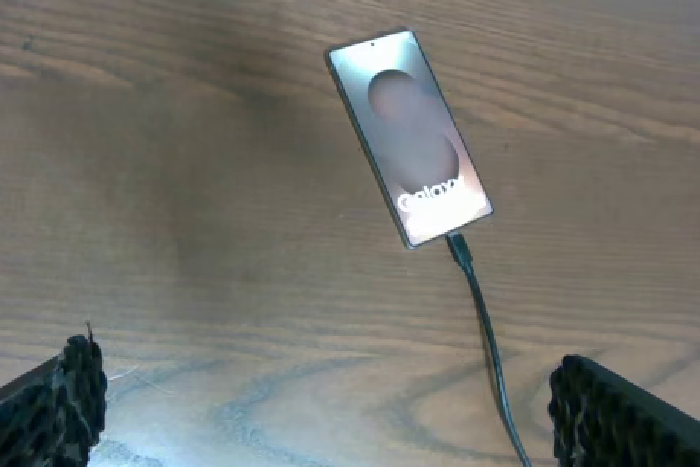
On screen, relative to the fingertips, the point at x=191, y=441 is lower.
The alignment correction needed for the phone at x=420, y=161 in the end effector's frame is 62 millimeters to the right and 62 millimeters down.
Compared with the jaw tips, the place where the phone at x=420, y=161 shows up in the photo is higher.
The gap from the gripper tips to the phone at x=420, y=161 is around 298 millimeters.
